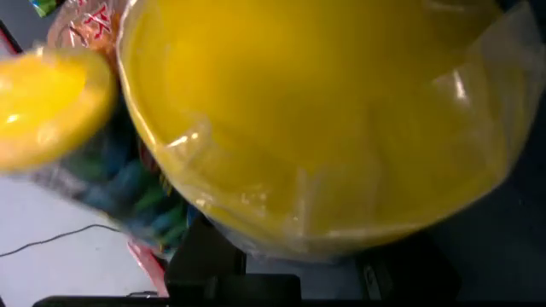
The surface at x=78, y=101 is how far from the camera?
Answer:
0.11 m
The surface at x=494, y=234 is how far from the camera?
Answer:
0.30 m
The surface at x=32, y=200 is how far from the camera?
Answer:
1.33 m
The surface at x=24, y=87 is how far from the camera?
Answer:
0.11 m
